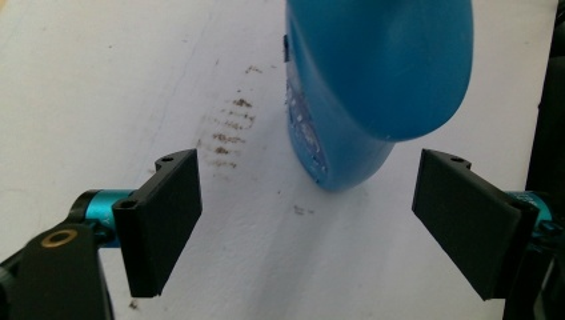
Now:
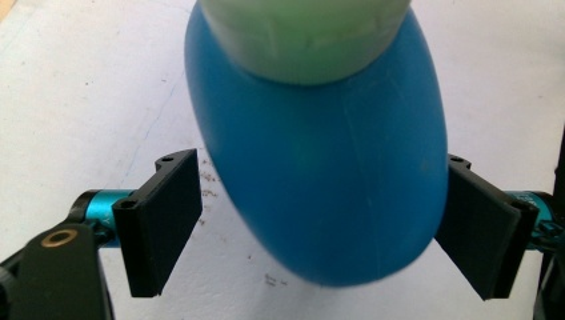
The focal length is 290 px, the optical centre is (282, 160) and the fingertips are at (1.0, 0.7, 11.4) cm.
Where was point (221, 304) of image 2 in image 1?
[257, 233]
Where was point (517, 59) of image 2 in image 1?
[508, 9]
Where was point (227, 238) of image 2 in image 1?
[257, 177]
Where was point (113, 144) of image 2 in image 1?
[143, 102]
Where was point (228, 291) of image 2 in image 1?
[262, 222]
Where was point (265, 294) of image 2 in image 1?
[295, 222]
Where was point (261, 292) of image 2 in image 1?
[291, 221]
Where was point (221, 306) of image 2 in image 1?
[257, 234]
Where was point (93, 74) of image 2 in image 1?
[116, 36]
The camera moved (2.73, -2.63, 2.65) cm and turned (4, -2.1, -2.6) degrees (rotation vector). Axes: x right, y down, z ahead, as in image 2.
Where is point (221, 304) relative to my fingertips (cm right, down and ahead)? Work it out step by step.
In image 1: (257, 233)
Lens distortion: small
Without the rotation = (257, 233) rotated by (-4, 2.1, 2.6) degrees = (263, 254)
Parallax in y = 254 - 304 = -50 px
Pixels from centre = 254 - 160 = 94 px
Depth = (focal length · move down - pixels from centre · move ahead) / parallax = (290 · (-2.63) - 94 · 2.65) / (-50) = (-762.7 - 249.1) / (-50) = -1011.8 / (-50) = 20.2 cm
Right of the camera = (x - centre x) · depth / focal length = (221 - 282) · 20.2 / 290 = -4.2 cm
Down from the camera = (y - centre y) · depth / focal length = (304 - 160) · 20.2 / 290 = 10.0 cm
From the fingertips = (right, down, depth) - fingertips = (-4.2, 10.0, 20.2) - (1.0, 0.7, 11.4) = (-5.2, 9.3, 8.8) cm
Between the fingers? no
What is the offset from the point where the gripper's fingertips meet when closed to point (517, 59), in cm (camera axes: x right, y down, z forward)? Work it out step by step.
In image 1: (508, 9)
Lens distortion: small
Without the rotation = (508, 9) rotated by (-4, 2.1, 2.6) degrees = (524, 40)
Parallax in y = 40 - 59 = -19 px
Pixels from centre = 40 - 160 = -120 px
Depth = (focal length · move down - pixels from centre · move ahead) / parallax = (290 · (-2.63) - (-120) · 2.65) / (-19) = (-762.7 - (-318)) / (-19) = -444.7 / (-19) = 23.4 cm
Right of the camera ≈ 19.2 cm
Down from the camera ≈ -8.2 cm
From the fingertips = (right, down, depth) - fingertips = (19.2, -8.2, 23.4) - (1.0, 0.7, 11.4) = (18.2, -8.9, 12.0) cm
Between the fingers? no
